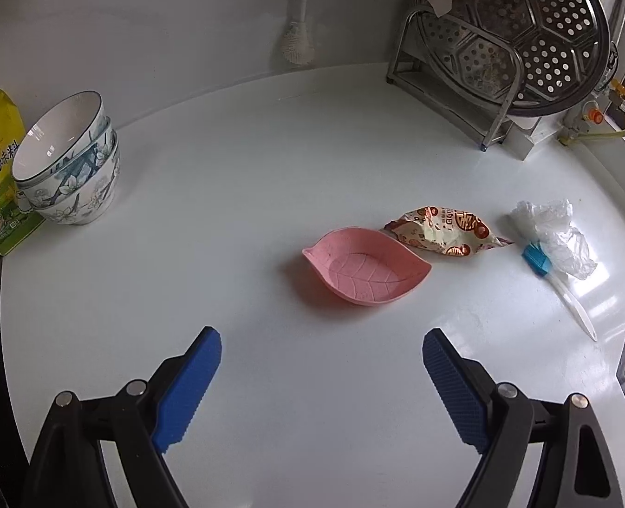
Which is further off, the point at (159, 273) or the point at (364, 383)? Looks like the point at (159, 273).
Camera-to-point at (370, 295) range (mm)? I'd estimate 216 millimeters.
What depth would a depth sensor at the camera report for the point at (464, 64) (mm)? Maybe 310 millimeters.
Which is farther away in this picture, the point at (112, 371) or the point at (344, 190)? It's the point at (344, 190).
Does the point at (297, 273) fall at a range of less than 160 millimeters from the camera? no
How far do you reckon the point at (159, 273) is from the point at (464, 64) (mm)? My estimate is 472 millimeters.
